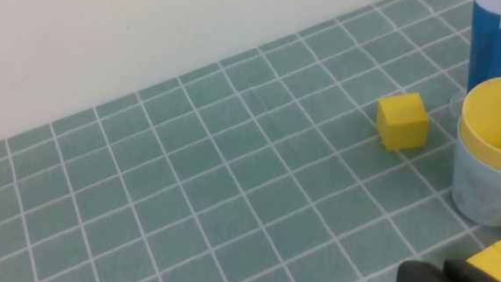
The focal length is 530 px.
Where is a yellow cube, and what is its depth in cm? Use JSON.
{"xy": [401, 113], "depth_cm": 47.3}
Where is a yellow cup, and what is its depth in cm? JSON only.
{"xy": [485, 126], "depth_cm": 41.0}
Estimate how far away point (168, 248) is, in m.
0.461
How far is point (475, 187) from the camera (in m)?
0.399
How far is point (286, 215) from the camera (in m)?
0.464
